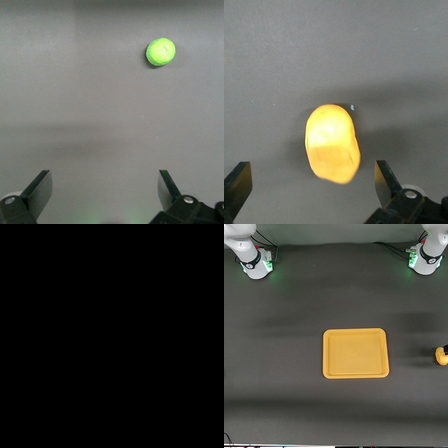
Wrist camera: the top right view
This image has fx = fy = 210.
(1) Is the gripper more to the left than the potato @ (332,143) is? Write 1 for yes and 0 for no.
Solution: 1
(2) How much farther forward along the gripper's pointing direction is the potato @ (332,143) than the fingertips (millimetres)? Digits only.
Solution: 57
